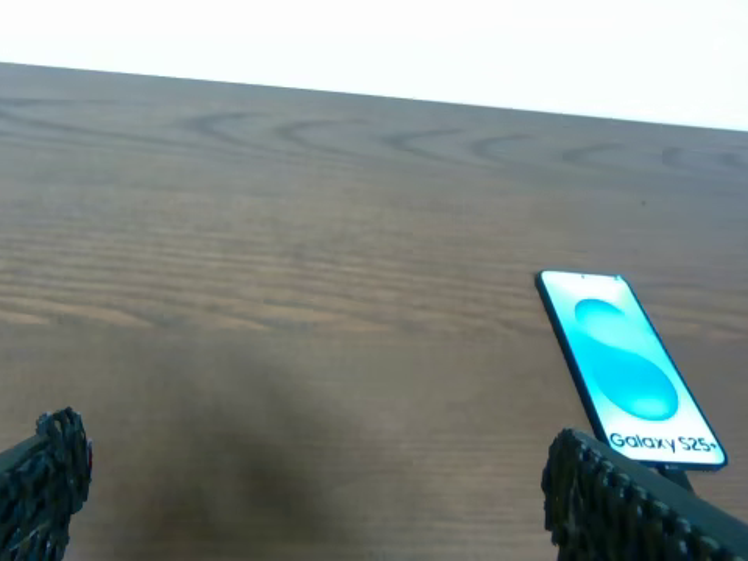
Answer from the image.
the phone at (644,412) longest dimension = 0.16m
